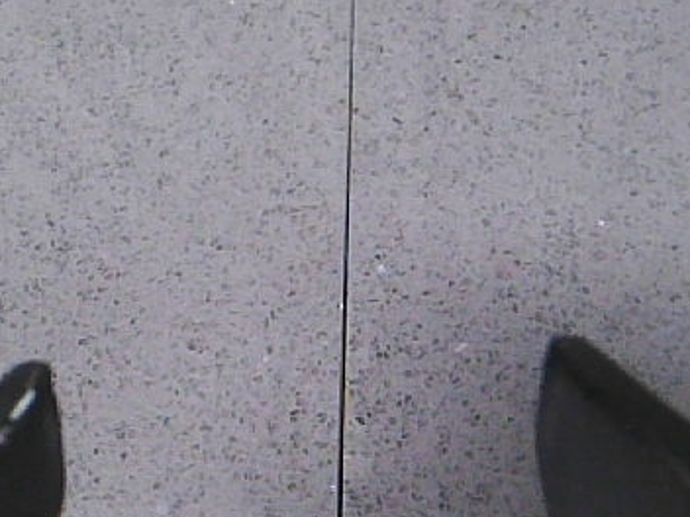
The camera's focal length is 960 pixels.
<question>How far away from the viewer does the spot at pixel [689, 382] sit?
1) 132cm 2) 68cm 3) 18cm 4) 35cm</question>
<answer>4</answer>
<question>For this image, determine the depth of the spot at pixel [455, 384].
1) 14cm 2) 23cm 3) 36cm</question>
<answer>3</answer>
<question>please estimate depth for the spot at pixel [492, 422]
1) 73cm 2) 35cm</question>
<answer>2</answer>
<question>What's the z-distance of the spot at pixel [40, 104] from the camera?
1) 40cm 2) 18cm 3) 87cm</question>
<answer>1</answer>
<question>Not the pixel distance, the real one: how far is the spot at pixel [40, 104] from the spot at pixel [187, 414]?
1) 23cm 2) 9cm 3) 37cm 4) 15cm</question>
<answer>4</answer>
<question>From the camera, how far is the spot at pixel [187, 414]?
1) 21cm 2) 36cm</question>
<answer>2</answer>
